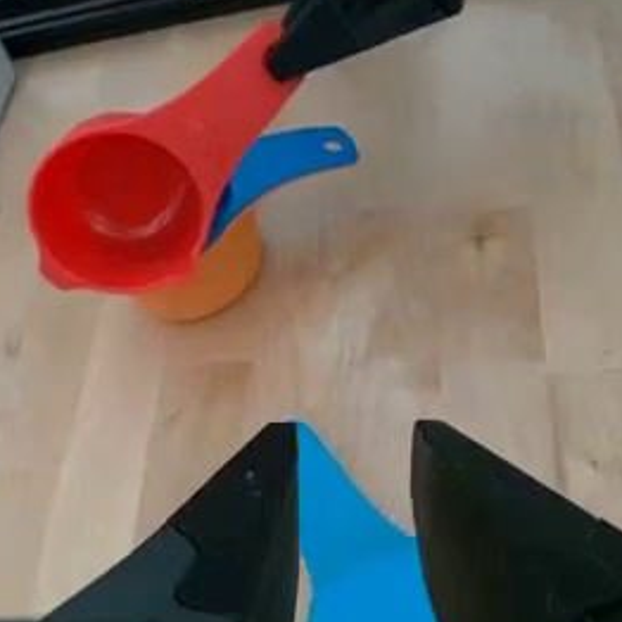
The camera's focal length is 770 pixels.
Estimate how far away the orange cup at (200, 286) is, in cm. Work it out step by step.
Actual size ≈ 6.7 cm
Opposite edges: (159, 317), (262, 240)
Size in pixels = √((262 - 159)² + (317 - 240)²) = 129 px
Distance = focal length × actual size / size in pixels = 770 × 6.7 / 129 = 40.0 cm
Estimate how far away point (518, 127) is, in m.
0.412
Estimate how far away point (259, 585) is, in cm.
6.4
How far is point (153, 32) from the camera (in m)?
0.555
